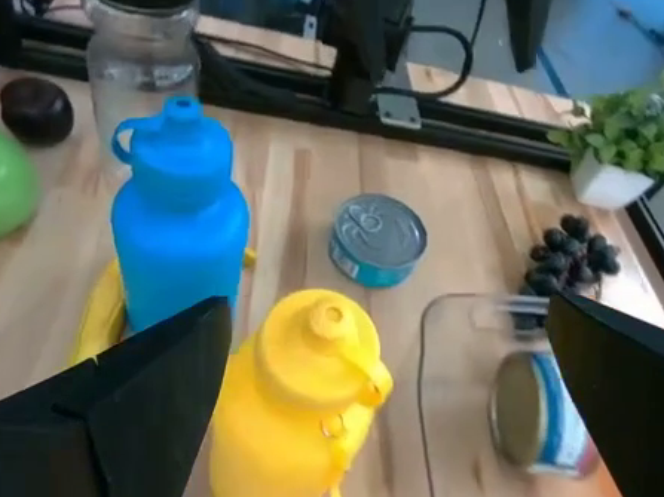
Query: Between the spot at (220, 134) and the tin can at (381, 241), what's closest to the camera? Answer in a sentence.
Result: The spot at (220, 134) is closest.
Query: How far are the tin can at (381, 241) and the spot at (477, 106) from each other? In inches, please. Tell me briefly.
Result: About 13.4 inches.
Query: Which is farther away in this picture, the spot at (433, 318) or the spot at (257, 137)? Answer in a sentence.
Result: That would be the spot at (257, 137).
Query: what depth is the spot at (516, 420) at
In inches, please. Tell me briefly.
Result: About 13.0 inches.
